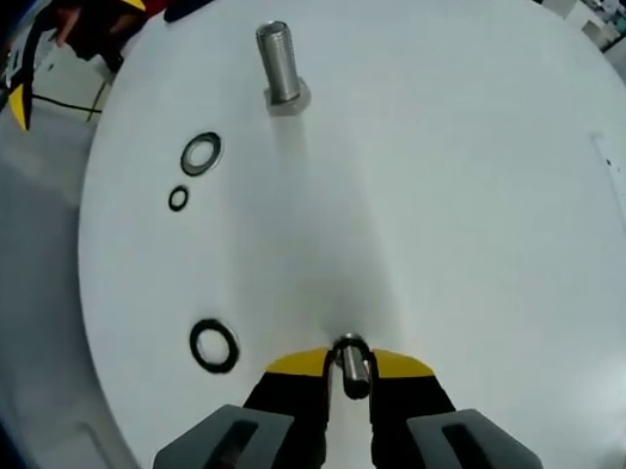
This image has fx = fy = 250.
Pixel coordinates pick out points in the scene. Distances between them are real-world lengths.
| point-to-point distance pixel [149, 313]–pixel [368, 232] | 155 mm |
| pixel [271, 240] depth estimate | 144 mm |
| pixel [427, 68] range from camera | 165 mm |
| pixel [287, 32] / pixel [282, 176] distance | 87 mm |
| pixel [368, 232] depth | 140 mm |
| farther one between pixel [483, 218] and pixel [287, 32] | pixel [483, 218] |
| camera-to-pixel [149, 313] distance | 143 mm |
| direct distance pixel [483, 218]–pixel [271, 240] | 132 mm |
